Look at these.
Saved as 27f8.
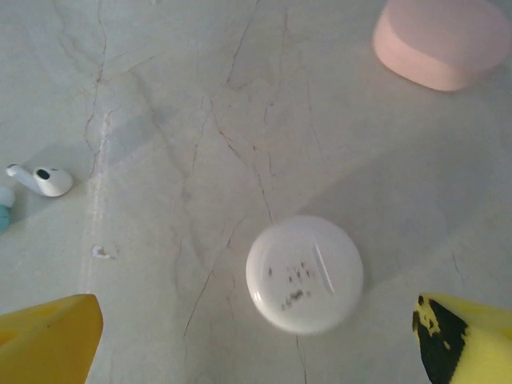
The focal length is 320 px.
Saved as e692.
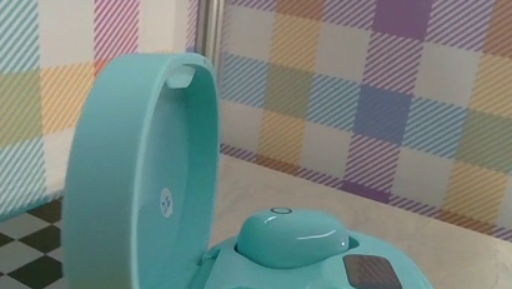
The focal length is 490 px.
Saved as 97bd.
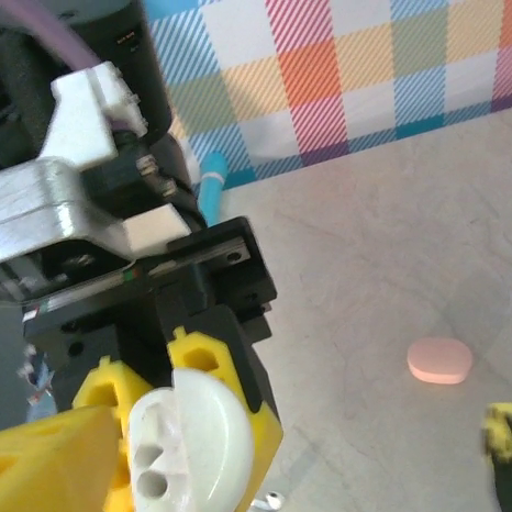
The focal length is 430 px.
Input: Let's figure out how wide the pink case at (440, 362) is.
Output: Around 0.059 m
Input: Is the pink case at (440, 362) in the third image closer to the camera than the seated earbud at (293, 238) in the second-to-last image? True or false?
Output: False
